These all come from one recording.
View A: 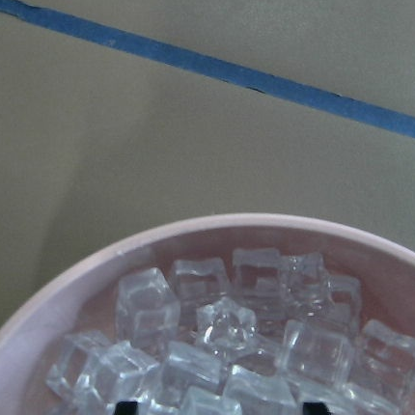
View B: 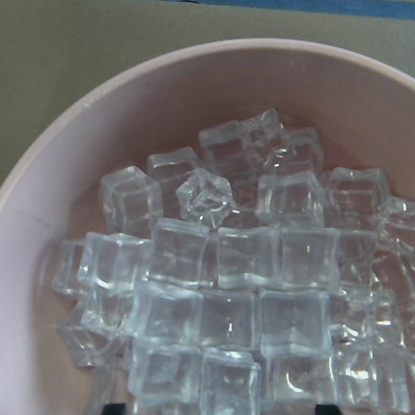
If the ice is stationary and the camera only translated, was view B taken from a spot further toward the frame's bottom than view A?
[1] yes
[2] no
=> 1
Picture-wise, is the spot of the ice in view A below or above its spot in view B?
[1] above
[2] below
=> 2
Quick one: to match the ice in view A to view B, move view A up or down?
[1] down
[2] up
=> 2
